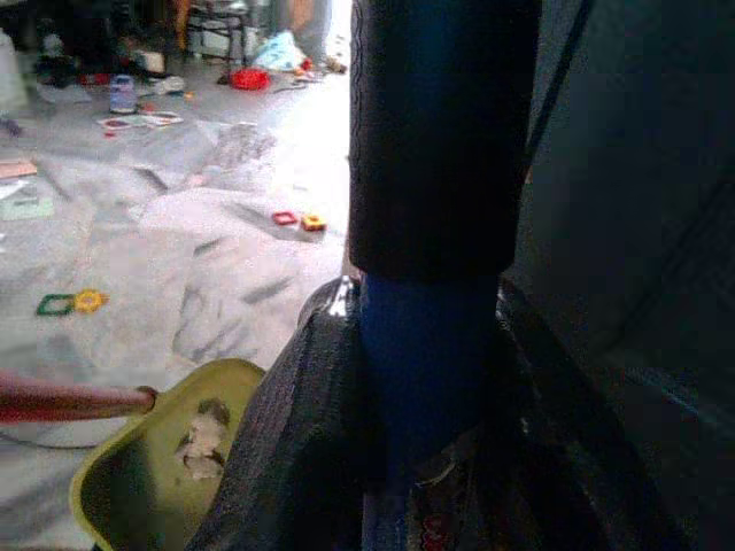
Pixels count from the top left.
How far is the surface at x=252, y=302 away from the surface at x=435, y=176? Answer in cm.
119.3 centimeters
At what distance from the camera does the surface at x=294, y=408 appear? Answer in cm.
5.9 centimeters
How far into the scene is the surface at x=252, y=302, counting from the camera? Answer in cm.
120.6 centimeters
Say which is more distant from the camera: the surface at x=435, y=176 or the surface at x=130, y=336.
The surface at x=130, y=336
